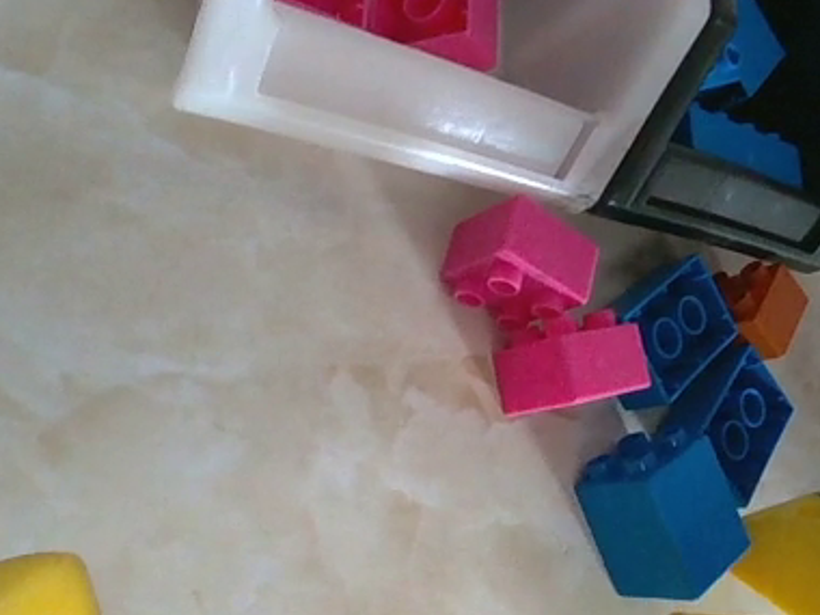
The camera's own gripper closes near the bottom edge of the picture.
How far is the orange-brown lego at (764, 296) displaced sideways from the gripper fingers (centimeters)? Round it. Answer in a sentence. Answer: The side-to-side move that centers the gripper on the orange-brown lego at (764, 296) is 9 cm right.
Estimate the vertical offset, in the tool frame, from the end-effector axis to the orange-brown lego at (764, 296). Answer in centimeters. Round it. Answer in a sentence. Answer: The TCP, moving up or down in the gripper's own frame to center on the orange-brown lego at (764, 296), needs to go 6 cm down.
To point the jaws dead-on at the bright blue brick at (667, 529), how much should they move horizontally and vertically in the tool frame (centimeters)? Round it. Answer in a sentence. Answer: In the tool frame, pointing the fingers straight at the bright blue brick at (667, 529) calls for a shift of 4 cm right and 10 cm down.
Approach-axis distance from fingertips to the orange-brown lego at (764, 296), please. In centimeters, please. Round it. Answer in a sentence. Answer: The axial distance from the jaws to the orange-brown lego at (764, 296) is 20 cm.
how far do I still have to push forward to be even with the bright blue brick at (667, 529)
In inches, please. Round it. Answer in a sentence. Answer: Moving straight along its axis, the tool tip reaches the level of the bright blue brick at (667, 529) after 5 in.
